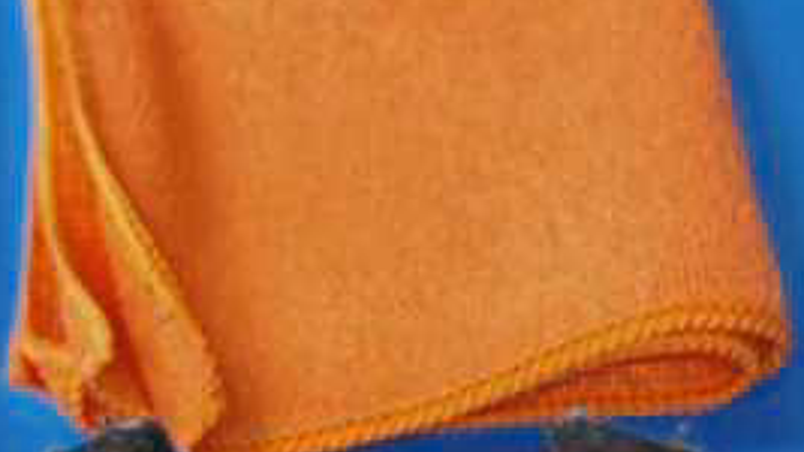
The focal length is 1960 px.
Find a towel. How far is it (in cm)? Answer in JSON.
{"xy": [386, 155], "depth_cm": 38.5}
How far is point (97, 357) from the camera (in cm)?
34.2
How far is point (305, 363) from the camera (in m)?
0.358
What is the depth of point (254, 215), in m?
0.377
